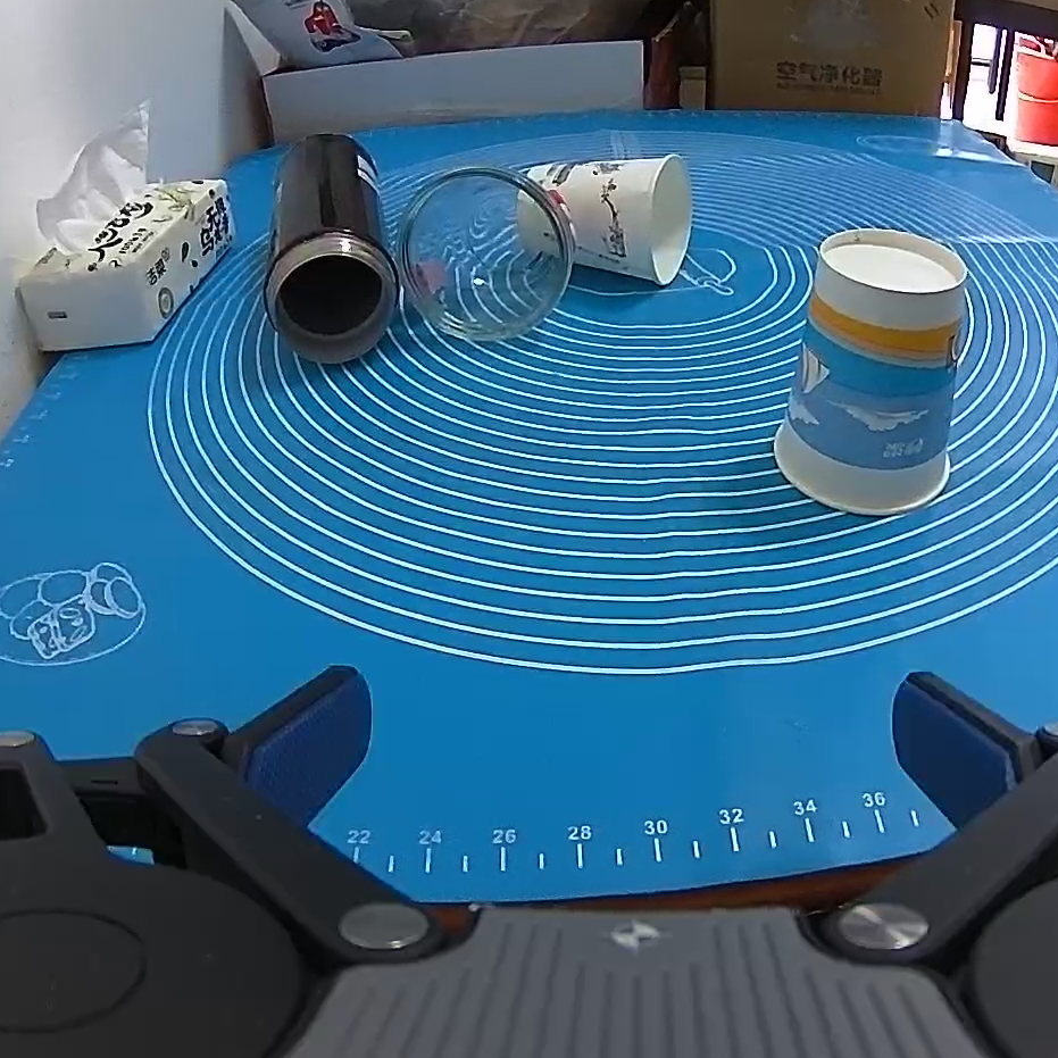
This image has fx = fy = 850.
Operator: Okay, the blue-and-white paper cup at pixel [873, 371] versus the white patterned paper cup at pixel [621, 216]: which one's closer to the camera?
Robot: the blue-and-white paper cup
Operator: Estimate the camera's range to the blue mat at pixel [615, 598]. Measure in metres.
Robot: about 0.272 m
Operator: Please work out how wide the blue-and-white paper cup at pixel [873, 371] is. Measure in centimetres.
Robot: about 5.5 cm
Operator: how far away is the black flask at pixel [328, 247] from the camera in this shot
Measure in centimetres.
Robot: about 35.5 cm
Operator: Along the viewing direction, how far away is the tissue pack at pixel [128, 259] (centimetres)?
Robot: about 38.5 cm
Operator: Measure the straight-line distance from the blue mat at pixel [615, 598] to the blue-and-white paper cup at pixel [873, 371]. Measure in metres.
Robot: about 0.113 m
